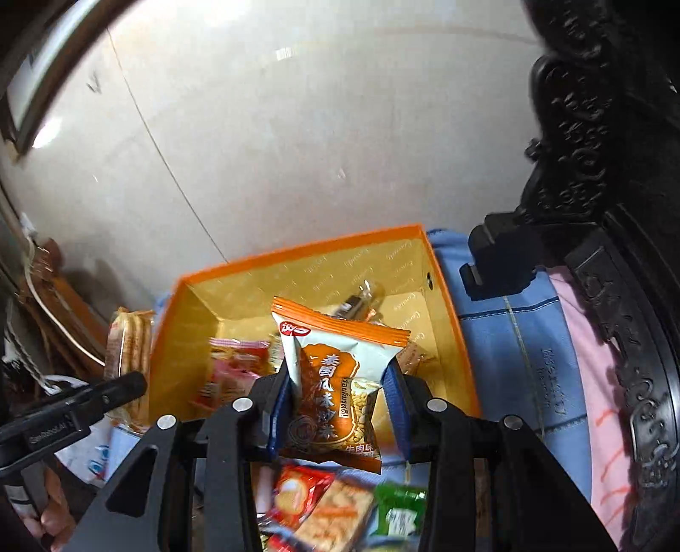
- farther target (the spot at pixel 475,280, the orange rice-snack packet at 336,382): The spot at pixel 475,280.
- straight-line distance the orange rice-snack packet at 336,382 to the spot at pixel 302,164: 28.2 centimeters.
- point-to-point distance the spot at pixel 260,487–the spot at pixel 405,229: 32.0 centimeters.
- the spot at pixel 341,487 to the spot at pixel 475,280 dist: 28.2 centimeters.
- depth to the spot at pixel 551,200: 21.8 centimeters.
